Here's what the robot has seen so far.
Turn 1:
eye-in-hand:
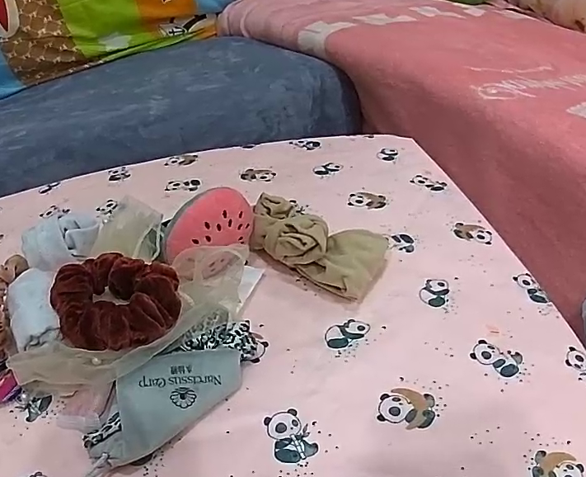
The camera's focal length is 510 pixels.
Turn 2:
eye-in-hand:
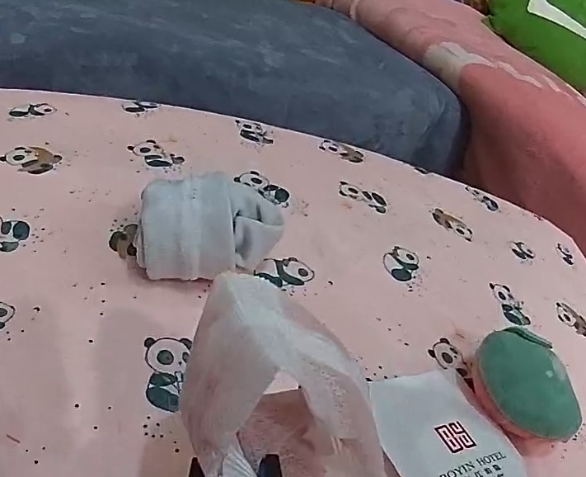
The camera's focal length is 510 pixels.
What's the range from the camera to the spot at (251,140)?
Approx. 0.362 metres.
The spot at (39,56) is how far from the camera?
Approx. 0.406 metres.
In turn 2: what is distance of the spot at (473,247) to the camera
Approx. 0.353 metres.
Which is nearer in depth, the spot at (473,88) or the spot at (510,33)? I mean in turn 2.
The spot at (473,88).
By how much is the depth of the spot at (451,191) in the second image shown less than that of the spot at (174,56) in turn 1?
0.577 metres.
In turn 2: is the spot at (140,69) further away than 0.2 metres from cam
Yep.
